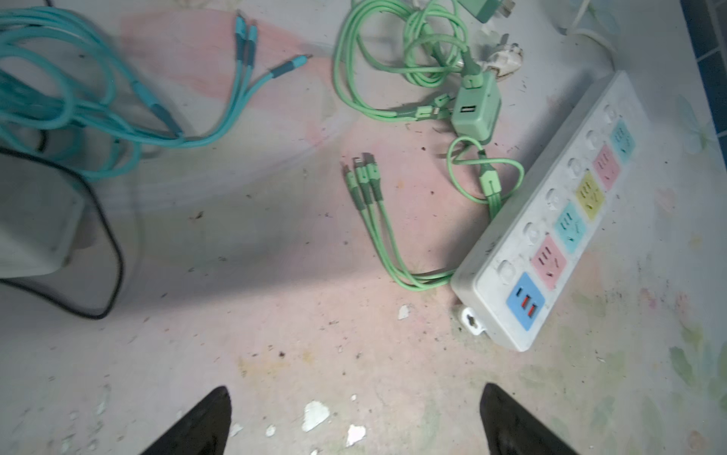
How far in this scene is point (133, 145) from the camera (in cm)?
18.0

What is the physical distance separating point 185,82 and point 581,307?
41.5 cm

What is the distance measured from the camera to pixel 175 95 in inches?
7.63

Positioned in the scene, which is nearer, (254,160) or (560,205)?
(254,160)

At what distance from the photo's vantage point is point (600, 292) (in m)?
0.276

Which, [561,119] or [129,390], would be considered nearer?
[129,390]

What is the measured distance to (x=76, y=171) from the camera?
0.557 ft

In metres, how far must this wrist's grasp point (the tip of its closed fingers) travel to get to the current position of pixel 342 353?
0.110

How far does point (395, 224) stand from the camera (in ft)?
0.742

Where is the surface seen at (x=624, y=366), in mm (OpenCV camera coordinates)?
(291, 117, 272)

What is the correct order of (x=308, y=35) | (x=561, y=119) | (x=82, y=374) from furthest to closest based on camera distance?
(x=561, y=119) > (x=308, y=35) > (x=82, y=374)

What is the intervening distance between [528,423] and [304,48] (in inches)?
10.89

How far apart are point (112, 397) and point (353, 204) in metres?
0.205

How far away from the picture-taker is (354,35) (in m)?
0.234

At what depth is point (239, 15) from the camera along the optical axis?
0.677 feet

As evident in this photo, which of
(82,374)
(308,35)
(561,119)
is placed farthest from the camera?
(561,119)

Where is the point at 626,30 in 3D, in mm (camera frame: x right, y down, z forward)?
(364, -272, 343)

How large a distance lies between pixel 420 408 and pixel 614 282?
263 mm

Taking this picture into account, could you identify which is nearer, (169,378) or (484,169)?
(169,378)

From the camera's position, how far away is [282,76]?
8.54 inches

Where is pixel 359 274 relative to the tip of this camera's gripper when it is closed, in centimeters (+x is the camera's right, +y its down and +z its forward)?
(0.6, -3.1, 11.8)

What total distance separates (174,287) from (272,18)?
222 mm

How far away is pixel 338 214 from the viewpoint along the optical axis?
0.702 feet

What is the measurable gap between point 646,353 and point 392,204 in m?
0.328

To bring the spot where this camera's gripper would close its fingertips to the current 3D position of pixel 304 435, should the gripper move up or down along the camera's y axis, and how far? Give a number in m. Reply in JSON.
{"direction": "down", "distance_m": 0.076}

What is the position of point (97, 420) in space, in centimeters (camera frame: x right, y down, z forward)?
(-16.1, 10.0, 16.0)

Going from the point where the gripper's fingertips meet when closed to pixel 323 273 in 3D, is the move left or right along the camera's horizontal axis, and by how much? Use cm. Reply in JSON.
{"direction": "left", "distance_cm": 2.3}
